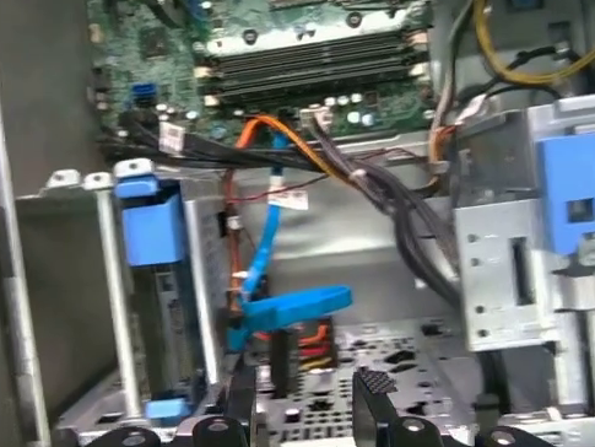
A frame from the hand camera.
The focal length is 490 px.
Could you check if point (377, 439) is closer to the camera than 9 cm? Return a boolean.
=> False
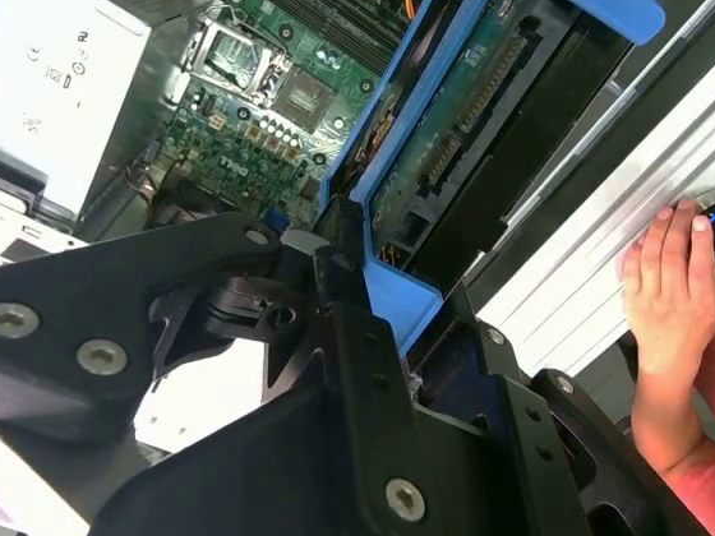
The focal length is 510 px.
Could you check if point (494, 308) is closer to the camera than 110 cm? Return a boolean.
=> True
